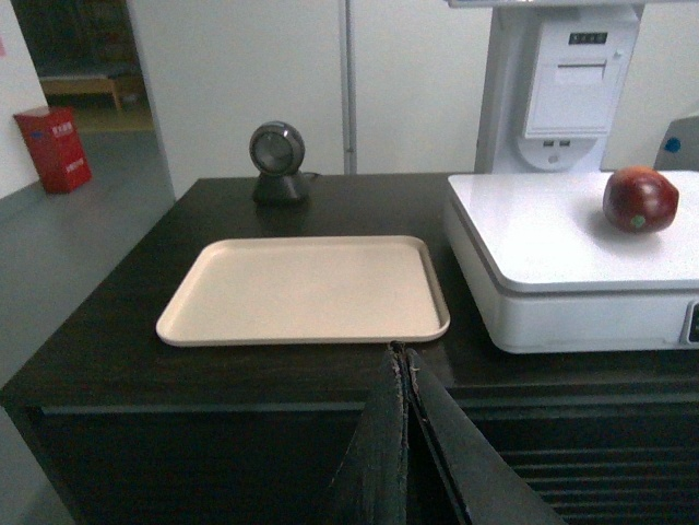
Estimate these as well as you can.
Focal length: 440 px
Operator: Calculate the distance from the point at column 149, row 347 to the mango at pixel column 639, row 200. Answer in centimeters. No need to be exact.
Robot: approximately 49cm
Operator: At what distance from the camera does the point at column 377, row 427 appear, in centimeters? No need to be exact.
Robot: approximately 7cm
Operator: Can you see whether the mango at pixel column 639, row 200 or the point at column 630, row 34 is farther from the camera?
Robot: the point at column 630, row 34
